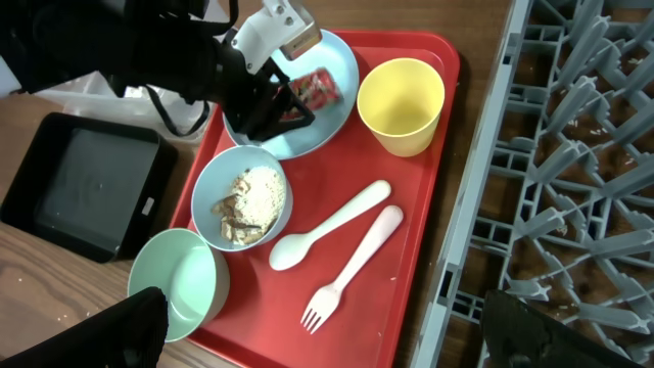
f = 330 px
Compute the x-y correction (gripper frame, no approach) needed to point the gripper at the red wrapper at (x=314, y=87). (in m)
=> 0.013 metres to the left; 0.012 metres up
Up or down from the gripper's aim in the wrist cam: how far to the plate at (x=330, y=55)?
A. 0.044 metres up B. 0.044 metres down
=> A
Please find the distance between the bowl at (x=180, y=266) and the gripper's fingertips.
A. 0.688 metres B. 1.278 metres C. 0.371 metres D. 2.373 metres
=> C
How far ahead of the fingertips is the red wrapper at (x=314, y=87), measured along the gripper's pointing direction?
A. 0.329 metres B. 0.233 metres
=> A
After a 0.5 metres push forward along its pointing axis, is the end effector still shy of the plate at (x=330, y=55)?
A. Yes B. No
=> B
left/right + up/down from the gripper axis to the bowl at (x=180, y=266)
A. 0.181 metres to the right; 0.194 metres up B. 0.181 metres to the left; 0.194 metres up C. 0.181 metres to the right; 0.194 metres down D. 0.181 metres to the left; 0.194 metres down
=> D
